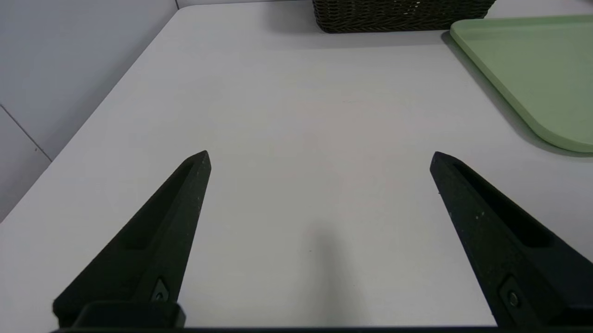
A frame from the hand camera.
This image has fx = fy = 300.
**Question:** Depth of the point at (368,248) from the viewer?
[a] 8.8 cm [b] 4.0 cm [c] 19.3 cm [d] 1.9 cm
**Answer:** [c] 19.3 cm

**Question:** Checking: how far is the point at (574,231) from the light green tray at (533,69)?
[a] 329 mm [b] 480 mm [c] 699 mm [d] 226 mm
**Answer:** [d] 226 mm

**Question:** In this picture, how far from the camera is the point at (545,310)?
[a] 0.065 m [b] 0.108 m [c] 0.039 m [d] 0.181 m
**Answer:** [a] 0.065 m

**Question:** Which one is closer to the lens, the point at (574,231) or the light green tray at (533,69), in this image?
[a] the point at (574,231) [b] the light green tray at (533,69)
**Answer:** [a] the point at (574,231)

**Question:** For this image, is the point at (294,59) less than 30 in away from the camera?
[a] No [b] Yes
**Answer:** [b] Yes

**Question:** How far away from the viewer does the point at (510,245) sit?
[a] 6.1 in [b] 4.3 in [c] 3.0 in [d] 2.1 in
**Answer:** [c] 3.0 in

